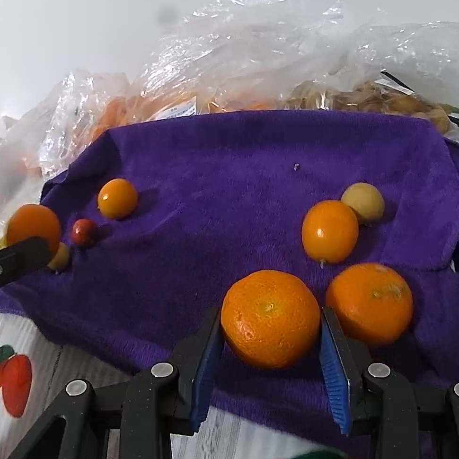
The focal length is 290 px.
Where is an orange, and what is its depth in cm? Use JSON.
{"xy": [270, 312], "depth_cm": 10.1}
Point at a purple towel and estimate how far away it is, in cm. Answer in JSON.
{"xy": [229, 186], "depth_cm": 22.2}
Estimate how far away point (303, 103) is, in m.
0.240
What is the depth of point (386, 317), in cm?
11.4
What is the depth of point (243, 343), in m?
0.099
